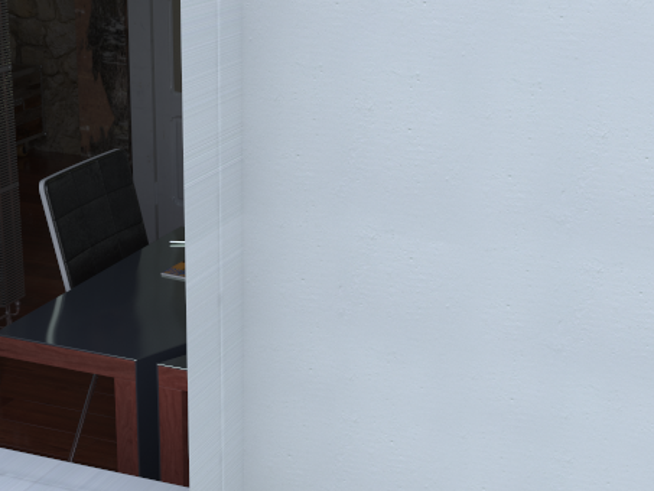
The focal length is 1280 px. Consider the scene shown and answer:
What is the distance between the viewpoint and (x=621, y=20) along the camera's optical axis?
191cm

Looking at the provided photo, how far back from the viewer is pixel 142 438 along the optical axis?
320 cm

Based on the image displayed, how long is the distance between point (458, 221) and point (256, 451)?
62 cm

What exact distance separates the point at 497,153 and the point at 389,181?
7.8 inches

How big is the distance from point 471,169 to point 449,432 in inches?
19.0

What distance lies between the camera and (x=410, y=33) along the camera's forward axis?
2.05 meters

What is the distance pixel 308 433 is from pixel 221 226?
1.42 ft

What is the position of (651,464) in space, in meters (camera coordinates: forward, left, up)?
(2.11, -0.54, -0.37)

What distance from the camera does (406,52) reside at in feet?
6.77

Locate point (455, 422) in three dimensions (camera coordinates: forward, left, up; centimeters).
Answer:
(223, -23, -31)

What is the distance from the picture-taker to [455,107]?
2059 mm

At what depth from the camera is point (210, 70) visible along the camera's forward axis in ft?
6.82

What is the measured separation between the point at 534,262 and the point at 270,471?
2.23ft

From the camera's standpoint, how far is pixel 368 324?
2.24 metres

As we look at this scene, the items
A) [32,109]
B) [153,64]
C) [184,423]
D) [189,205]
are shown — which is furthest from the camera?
[32,109]

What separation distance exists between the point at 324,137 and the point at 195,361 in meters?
0.43

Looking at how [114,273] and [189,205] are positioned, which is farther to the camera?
[114,273]

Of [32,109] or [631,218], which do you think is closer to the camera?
[631,218]

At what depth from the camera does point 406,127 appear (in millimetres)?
2102

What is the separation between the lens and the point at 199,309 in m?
2.17

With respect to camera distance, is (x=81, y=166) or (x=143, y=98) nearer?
(x=81, y=166)

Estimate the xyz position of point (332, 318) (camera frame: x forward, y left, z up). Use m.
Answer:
(2.26, -0.01, -0.13)

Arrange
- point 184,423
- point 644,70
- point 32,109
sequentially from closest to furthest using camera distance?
point 644,70, point 184,423, point 32,109
